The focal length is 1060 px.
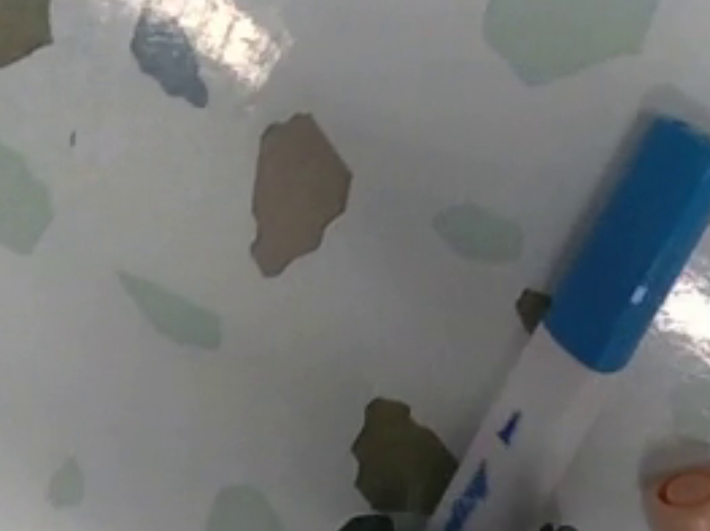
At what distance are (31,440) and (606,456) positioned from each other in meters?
0.08

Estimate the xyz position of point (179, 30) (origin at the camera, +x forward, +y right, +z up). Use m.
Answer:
(0.130, -0.020, 0.027)

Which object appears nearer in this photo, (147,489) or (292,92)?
(292,92)

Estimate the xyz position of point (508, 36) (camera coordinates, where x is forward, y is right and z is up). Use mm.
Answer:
(125, 18, 27)

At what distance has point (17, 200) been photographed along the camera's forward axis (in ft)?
0.46

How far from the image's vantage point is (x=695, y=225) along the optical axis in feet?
0.40

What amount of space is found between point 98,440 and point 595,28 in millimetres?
86

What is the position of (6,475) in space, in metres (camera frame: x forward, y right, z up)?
(0.154, -0.048, -0.030)

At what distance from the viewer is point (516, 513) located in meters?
0.14

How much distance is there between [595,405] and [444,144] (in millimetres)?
39

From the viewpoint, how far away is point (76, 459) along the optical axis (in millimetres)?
152

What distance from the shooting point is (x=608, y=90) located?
12.6 centimetres

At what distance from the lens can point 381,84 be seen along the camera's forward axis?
12.9 cm

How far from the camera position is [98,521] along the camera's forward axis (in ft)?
0.51

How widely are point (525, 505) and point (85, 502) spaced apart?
62 mm

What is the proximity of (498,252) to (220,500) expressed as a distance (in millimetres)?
54

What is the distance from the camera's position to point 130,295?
0.14 metres

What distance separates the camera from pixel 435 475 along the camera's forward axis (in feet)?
0.48

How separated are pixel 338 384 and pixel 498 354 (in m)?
0.02
